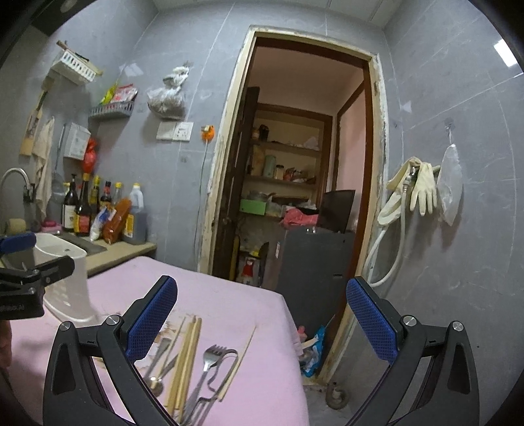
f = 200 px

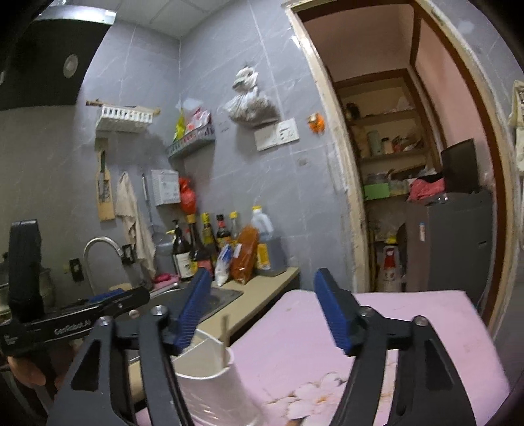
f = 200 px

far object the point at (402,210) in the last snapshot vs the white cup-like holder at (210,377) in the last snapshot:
The point at (402,210) in the last snapshot.
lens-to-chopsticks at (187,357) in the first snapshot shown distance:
232 mm.
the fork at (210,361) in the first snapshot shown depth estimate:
237 mm.
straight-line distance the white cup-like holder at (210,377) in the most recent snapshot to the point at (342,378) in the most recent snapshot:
196 mm.
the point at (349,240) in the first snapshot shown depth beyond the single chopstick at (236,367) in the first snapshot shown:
968 mm.
